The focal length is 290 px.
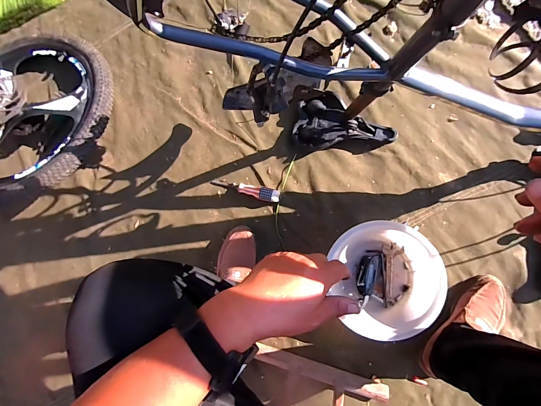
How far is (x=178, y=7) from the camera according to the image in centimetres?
80.6

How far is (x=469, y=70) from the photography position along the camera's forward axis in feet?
2.40

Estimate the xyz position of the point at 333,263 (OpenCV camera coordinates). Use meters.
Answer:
(0.073, 0.070, 0.334)

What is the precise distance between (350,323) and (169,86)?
30.17 inches

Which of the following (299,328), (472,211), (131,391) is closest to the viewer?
(131,391)

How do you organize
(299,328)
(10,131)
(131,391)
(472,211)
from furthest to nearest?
(10,131) → (472,211) → (299,328) → (131,391)

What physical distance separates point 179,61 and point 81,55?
0.820 feet

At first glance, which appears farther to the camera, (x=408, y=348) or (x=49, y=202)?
(x=49, y=202)

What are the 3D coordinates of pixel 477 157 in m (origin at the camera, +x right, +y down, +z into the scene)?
(0.491, -0.108, 0.683)

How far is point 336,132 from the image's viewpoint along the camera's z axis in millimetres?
727

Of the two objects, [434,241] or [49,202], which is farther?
[49,202]

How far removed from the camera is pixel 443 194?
69.4cm

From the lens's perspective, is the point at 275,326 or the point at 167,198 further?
the point at 167,198

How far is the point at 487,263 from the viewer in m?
0.66

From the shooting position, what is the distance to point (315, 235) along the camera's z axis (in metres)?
0.73

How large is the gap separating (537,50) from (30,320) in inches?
47.55

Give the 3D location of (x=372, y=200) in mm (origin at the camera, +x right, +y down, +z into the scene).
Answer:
(253, -7, 715)

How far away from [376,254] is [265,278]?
45.8 cm

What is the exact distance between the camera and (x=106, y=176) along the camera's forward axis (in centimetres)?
80.6

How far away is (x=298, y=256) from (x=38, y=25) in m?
1.03

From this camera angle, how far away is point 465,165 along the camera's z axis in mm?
688

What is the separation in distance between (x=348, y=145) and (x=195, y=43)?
47.1 centimetres

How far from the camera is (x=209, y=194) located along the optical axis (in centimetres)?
77.8
